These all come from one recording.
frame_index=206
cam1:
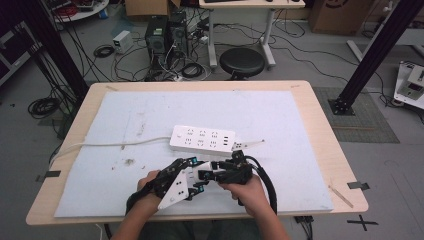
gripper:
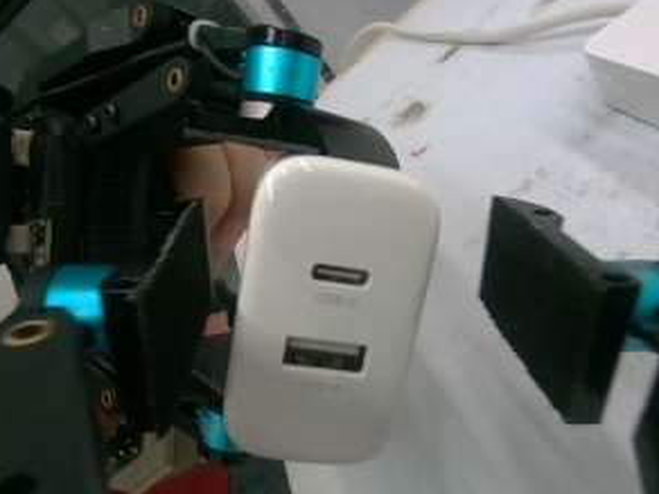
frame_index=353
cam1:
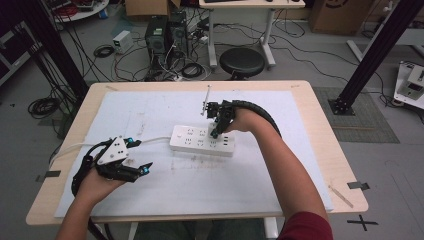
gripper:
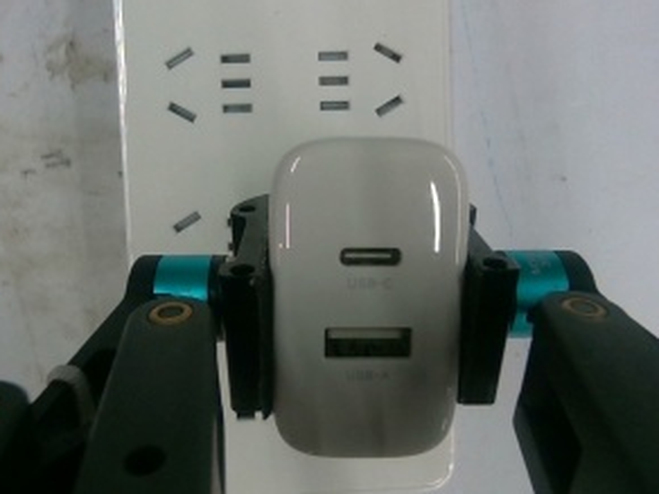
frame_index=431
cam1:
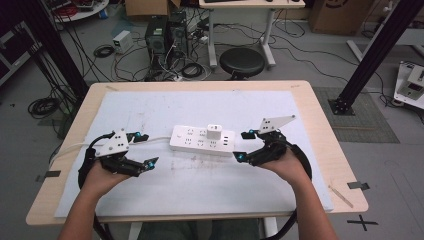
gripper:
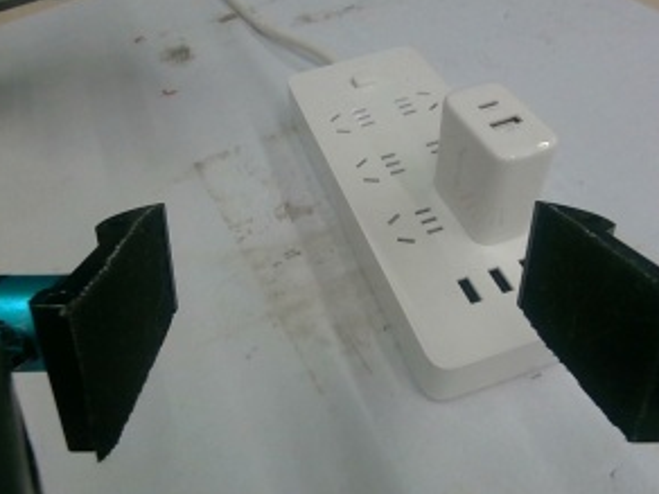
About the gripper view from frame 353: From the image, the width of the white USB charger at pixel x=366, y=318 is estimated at 3.4 cm.
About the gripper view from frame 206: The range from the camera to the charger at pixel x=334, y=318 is 7.2 cm.
